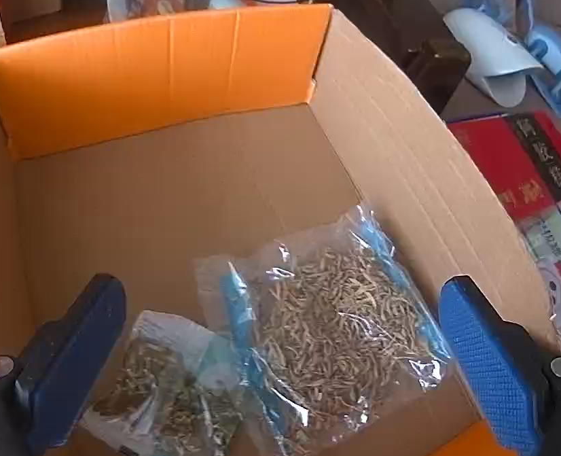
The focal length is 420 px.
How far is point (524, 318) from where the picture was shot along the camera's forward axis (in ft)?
0.65

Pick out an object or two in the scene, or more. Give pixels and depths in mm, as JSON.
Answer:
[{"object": "smaller herb packet", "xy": [169, 393], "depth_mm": 206}, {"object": "cardboard box", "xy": [387, 107], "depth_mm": 258}]

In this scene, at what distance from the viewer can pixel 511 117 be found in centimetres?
41.3

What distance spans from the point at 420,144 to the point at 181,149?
0.16m

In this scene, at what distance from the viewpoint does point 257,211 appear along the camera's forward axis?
27.6 cm

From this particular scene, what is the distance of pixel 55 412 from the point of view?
0.07m

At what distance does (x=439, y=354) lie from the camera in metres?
0.24

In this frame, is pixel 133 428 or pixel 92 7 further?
pixel 92 7

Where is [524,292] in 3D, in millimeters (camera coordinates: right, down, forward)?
(131, 39, 198)

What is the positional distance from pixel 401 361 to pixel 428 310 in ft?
0.12

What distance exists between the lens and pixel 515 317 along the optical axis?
0.20 meters

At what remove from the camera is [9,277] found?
0.19 m

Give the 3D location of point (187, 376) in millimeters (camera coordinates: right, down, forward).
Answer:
(-49, 81, 213)

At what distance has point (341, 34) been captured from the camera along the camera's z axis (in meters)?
0.26

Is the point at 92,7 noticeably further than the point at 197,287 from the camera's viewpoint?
Yes

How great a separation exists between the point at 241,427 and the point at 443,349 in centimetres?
12.9

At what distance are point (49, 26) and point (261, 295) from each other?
0.59 metres

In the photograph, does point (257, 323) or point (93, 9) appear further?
point (93, 9)
